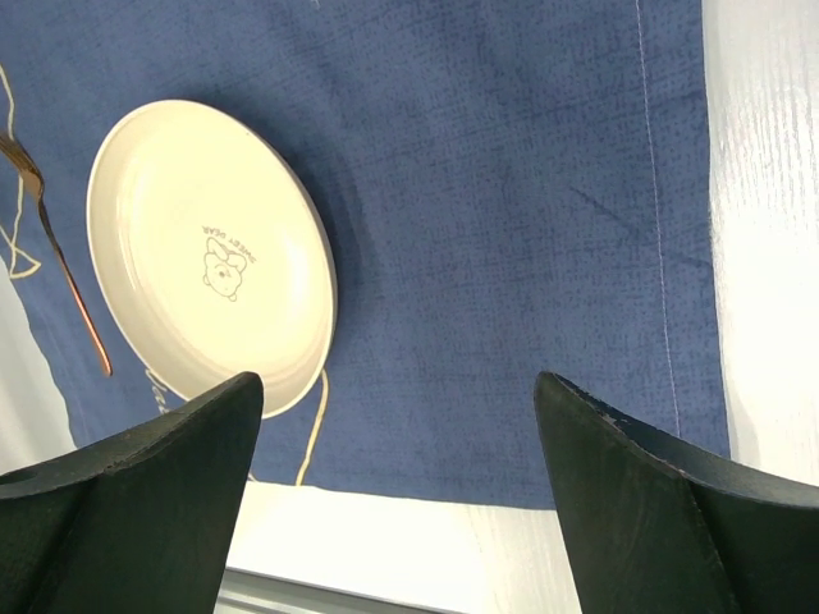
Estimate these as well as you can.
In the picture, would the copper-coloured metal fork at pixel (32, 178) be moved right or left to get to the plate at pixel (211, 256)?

Right

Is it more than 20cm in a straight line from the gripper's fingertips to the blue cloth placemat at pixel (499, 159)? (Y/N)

N

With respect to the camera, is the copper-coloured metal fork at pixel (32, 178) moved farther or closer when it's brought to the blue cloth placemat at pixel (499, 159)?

Closer

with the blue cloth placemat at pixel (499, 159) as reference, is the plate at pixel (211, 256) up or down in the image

Down

